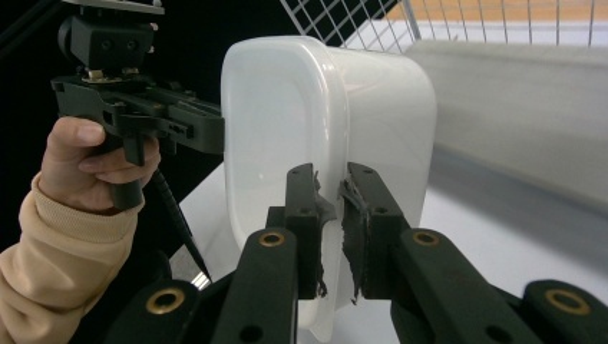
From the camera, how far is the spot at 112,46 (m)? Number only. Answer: 0.220
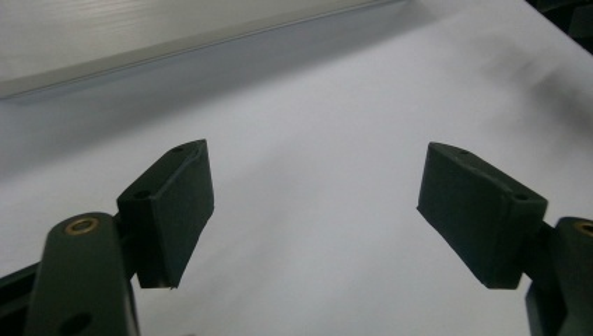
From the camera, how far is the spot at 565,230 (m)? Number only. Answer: 0.068
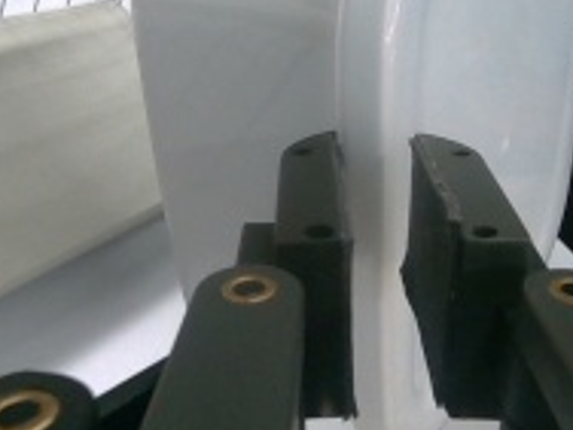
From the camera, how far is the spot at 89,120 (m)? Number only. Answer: 0.397
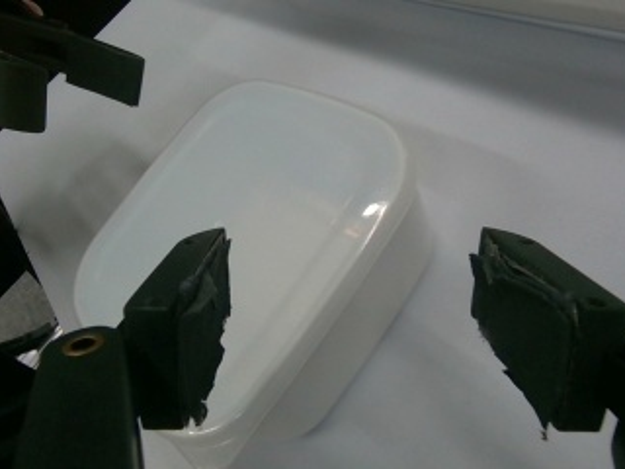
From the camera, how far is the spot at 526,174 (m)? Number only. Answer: 0.184
